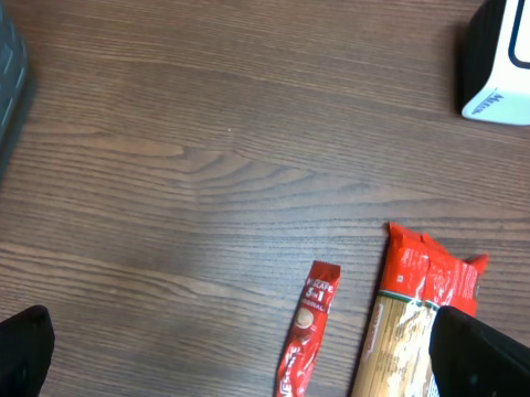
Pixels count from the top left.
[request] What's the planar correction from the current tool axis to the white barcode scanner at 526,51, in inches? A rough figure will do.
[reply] right by 10 in / up by 2 in
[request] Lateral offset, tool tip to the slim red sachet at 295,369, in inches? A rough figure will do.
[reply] right by 2 in
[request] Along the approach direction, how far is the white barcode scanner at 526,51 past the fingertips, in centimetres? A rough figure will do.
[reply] roughly 28 cm
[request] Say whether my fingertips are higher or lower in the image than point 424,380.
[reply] higher
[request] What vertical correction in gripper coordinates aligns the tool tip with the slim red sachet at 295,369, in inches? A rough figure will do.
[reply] down by 8 in
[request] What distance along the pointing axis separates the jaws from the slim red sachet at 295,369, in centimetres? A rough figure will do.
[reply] roughly 14 cm
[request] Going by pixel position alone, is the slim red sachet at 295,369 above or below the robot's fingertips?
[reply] below
